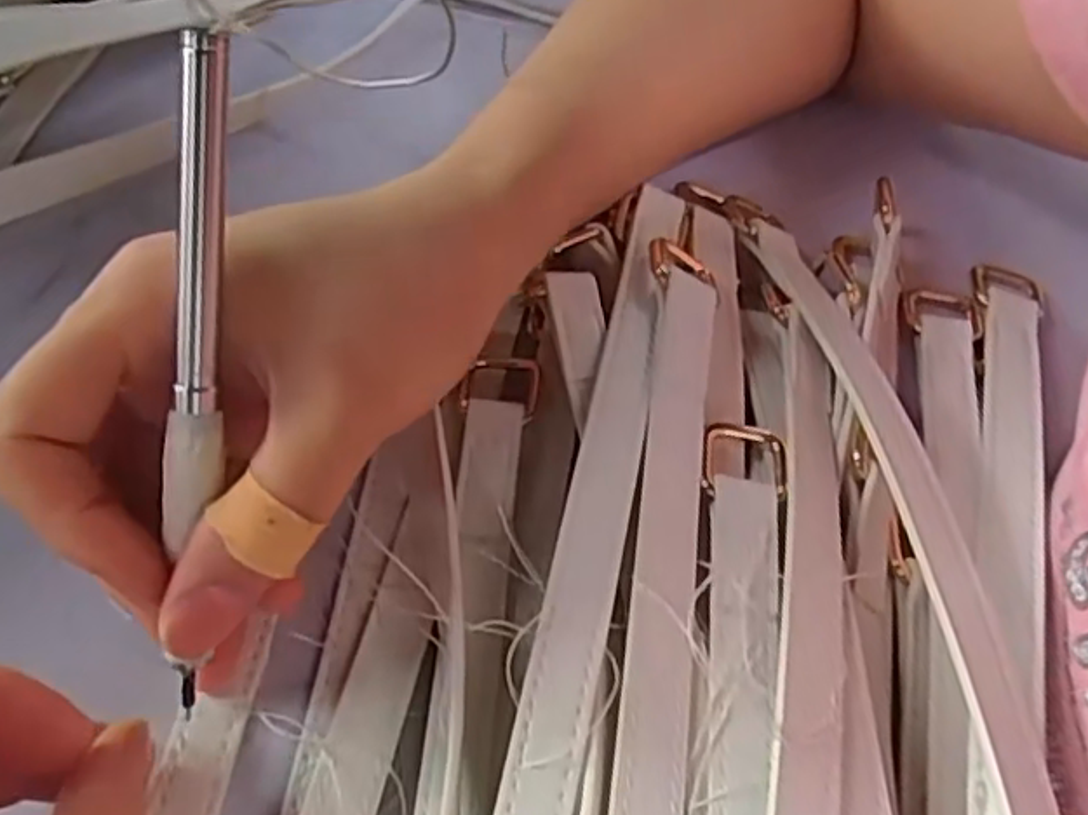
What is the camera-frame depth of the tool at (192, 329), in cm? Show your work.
Opposite edges: (197, 31), (192, 529)
Actual size parallel to the image plane ≈ 9.8 cm
Size in pixels = √((197 - 192)² + (529 - 31)²) = 498 px
Focal length ≈ 980 px
Distance from the camera = focal length × actual size / size in pixels = 980 × 9.8 / 498 = 19.3 cm
